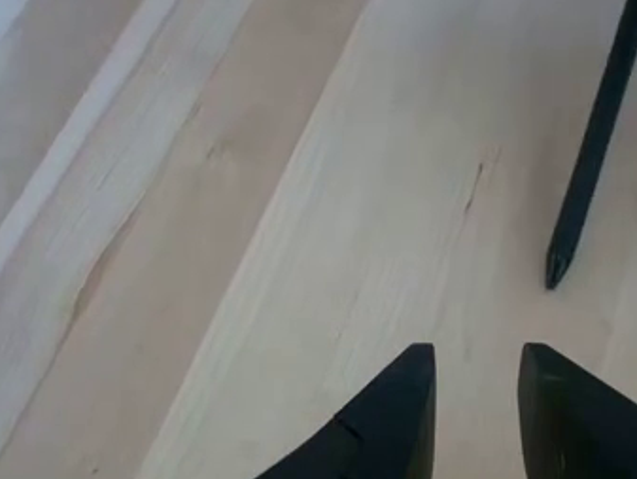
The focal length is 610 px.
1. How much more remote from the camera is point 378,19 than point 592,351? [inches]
2.6
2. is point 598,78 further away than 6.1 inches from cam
Yes
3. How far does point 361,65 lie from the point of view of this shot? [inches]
10.6
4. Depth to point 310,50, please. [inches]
10.8
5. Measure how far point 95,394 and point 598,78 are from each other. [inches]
9.3
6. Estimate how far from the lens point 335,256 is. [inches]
9.4
